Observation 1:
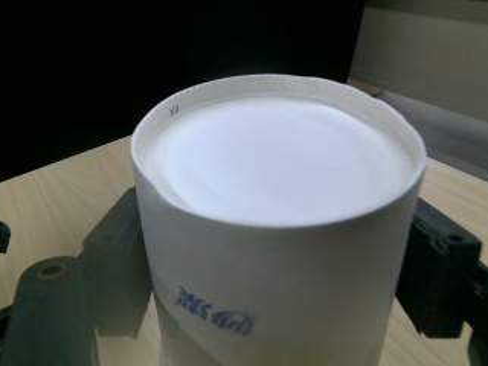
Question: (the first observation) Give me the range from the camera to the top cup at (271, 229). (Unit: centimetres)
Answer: 5.2 centimeters

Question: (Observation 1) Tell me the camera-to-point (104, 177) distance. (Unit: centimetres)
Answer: 41.5 centimeters

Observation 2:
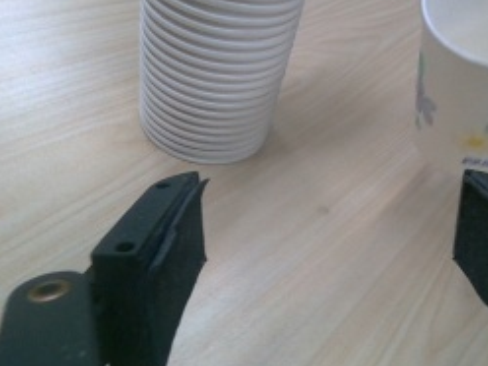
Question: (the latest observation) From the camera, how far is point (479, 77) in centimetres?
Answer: 13.7 centimeters

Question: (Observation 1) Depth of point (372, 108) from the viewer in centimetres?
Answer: 8.0 centimeters

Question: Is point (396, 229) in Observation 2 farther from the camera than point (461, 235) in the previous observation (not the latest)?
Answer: yes

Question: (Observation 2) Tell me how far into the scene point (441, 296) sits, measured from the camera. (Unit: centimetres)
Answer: 19.9 centimeters

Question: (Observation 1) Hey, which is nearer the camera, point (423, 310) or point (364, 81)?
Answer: point (423, 310)

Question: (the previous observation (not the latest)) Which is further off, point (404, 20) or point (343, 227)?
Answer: point (404, 20)

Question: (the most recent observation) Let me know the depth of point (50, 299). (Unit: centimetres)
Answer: 6.8 centimeters

